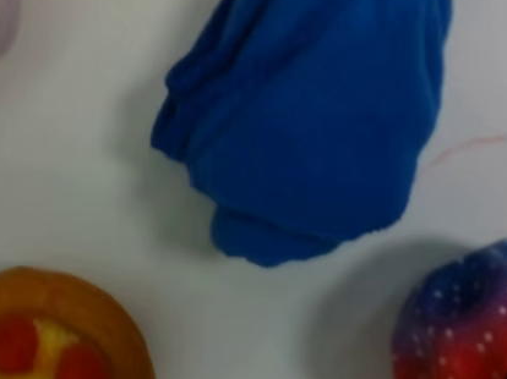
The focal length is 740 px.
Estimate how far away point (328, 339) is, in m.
0.256
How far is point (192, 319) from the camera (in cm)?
26.0
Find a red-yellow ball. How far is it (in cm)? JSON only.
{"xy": [485, 350], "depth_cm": 19.0}
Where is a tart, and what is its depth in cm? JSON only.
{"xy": [44, 375], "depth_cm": 23.6}
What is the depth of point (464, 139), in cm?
23.7
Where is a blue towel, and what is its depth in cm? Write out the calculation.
Location: (320, 110)
Endpoints: (177, 63), (433, 125)
Span in pixels = √((433 - 177)² + (125 - 63)²) = 263 px
Real span ≈ 7.0 cm
Distance = focal length × real span / span in pixels = 740 × 7.0 / 263 = 19.7 cm
